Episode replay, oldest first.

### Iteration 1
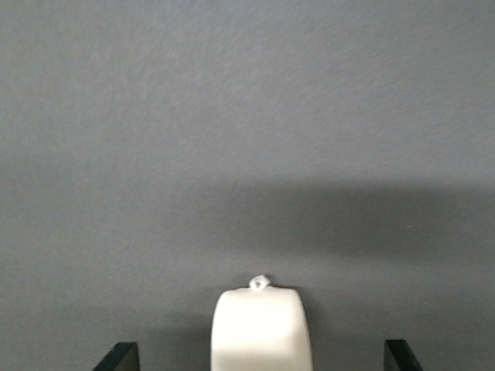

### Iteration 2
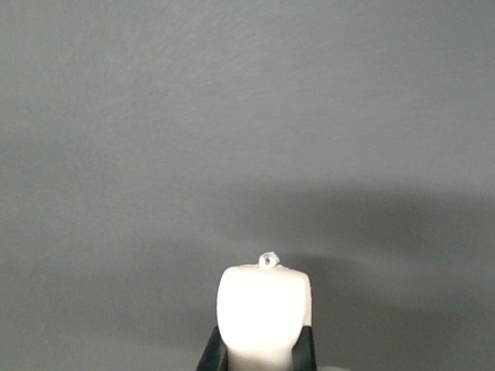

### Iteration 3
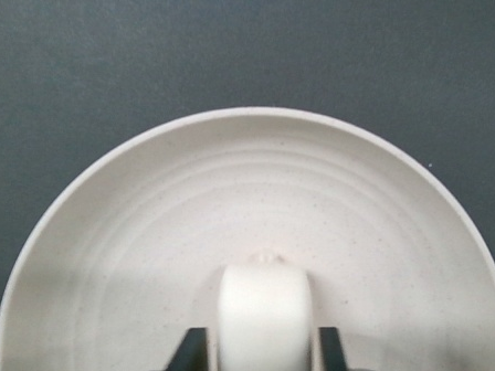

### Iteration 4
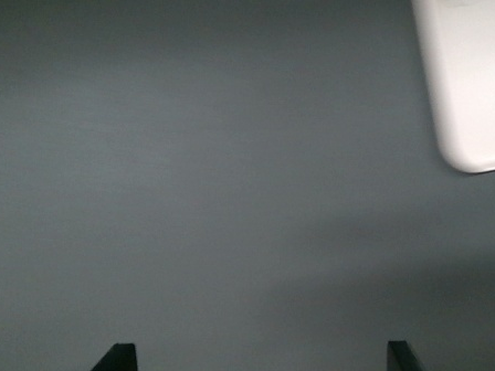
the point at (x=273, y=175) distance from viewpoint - 412 mm.
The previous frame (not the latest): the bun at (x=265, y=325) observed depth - 153 mm.
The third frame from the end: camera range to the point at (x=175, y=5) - 221 mm.
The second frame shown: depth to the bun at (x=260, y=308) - 138 mm.
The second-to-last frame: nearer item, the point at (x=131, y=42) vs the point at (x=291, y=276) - The point at (x=291, y=276).
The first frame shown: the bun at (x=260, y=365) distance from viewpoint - 152 mm.
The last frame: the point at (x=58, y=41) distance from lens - 419 mm.
